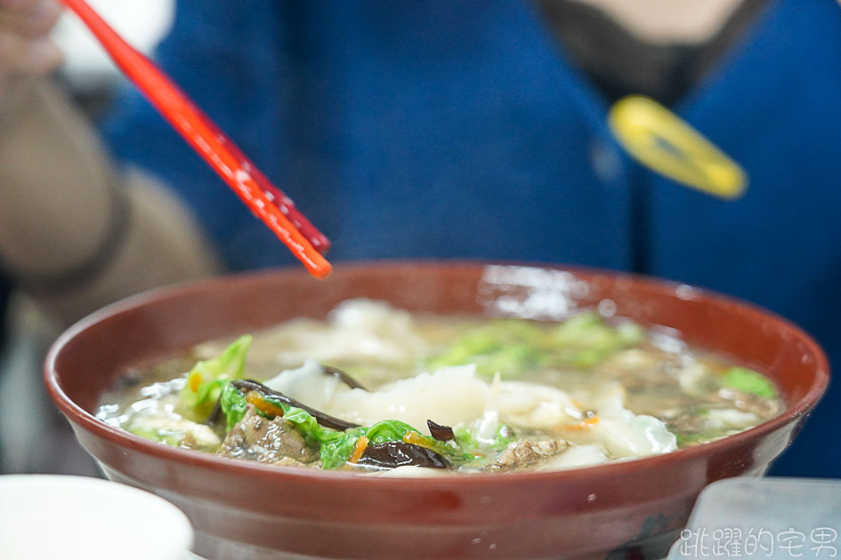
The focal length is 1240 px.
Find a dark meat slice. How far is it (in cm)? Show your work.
Location: (265, 441)
Edges: (227, 436), (314, 453)
Size in pixels = √((314 − 227)² + (453 − 436)²) = 89 px
Real size ≈ 2.4 cm
Depth = focal length × real size ÷ size in pixels = 1240 × 2.4 ÷ 89 = 33.4 cm
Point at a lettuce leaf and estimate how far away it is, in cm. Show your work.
Location: (214, 377)
Edges: (185, 409), (251, 336)
Size in pixels = √((251 − 185)² + (409 − 336)²) = 98 px
Real size ≈ 2.9 cm
Depth = focal length × real size ÷ size in pixels = 1240 × 2.9 ÷ 98 = 36.7 cm
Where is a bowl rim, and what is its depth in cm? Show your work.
Location: (449, 477)
Edges: (49, 387), (823, 392)
Size in pixels = √((823 − 49)² + (392 − 387)²) = 774 px
Real size ≈ 19.2 cm
Depth = focal length × real size ÷ size in pixels = 1240 × 19.2 ÷ 774 = 30.8 cm
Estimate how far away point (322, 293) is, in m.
0.474
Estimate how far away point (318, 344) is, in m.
0.454
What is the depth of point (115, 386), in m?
0.401
